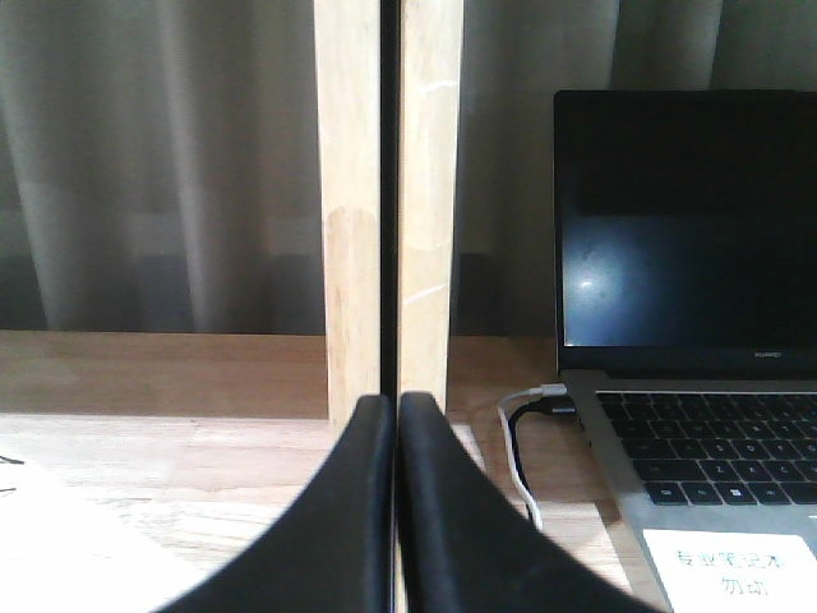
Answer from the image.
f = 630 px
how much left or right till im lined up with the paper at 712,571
15.6cm to the right.
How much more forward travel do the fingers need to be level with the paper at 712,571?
12.7cm.
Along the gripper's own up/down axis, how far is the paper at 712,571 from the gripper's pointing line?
17.0cm down.
